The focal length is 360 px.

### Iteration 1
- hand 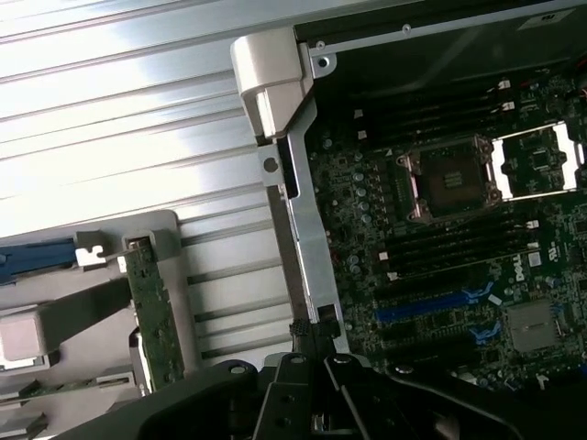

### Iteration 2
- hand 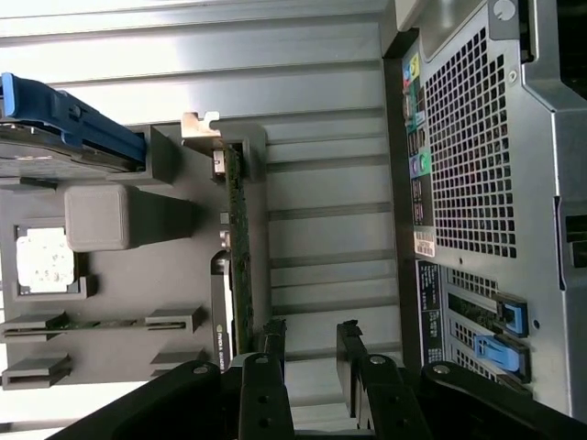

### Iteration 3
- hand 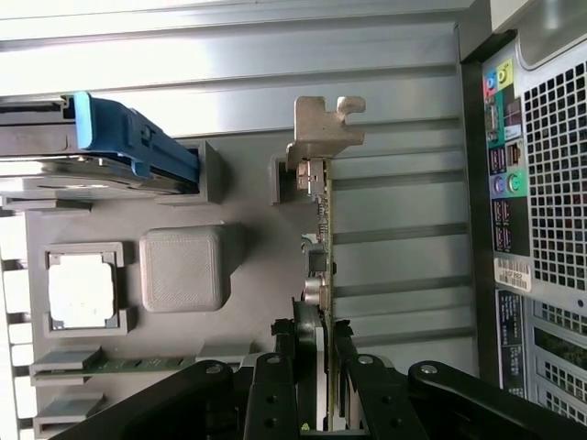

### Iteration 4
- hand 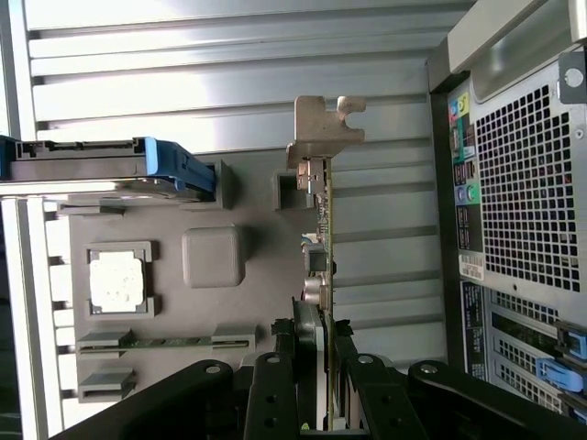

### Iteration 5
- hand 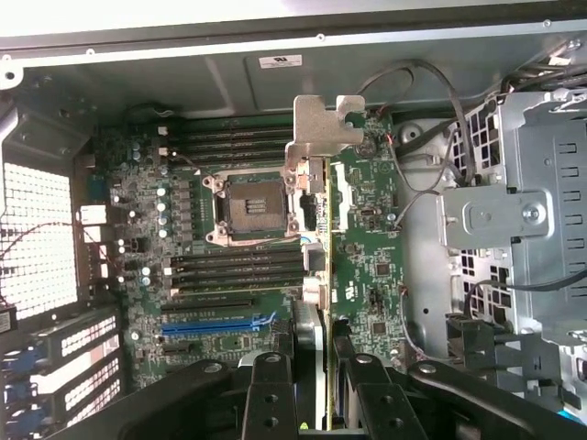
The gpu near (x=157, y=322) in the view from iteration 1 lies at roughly 0.317 m from the camera.
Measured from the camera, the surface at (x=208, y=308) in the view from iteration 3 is 0.124 m away.
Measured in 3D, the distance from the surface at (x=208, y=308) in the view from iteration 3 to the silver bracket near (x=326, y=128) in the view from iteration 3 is 0.075 m.
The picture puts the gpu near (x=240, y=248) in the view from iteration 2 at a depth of 0.237 m.
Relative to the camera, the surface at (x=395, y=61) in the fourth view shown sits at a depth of 0.319 m.
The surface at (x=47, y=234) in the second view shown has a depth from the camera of 0.278 m.
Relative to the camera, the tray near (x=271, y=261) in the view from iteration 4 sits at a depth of 0.316 m.
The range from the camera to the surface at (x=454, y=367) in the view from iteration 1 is 0.357 m.
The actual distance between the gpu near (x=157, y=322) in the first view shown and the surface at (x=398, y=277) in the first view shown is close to 0.222 m.
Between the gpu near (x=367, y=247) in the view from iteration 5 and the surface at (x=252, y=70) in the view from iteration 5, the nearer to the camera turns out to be the surface at (x=252, y=70) in the view from iteration 5.
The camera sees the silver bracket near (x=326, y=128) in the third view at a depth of 0.128 m.
